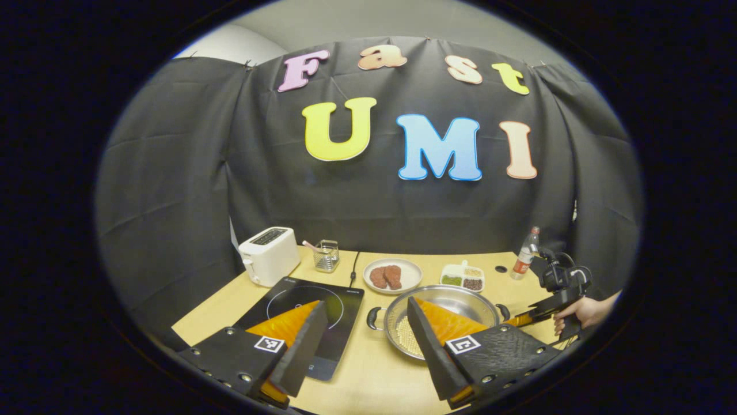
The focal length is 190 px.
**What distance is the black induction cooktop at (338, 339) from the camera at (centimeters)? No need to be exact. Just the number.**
32

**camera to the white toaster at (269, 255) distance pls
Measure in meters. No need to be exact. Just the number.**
0.54

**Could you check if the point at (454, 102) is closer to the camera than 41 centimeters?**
Nope.

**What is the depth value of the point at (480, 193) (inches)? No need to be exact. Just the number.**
29

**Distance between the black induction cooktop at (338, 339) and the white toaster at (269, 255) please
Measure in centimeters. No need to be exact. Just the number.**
39

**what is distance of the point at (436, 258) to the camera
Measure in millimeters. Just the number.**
760

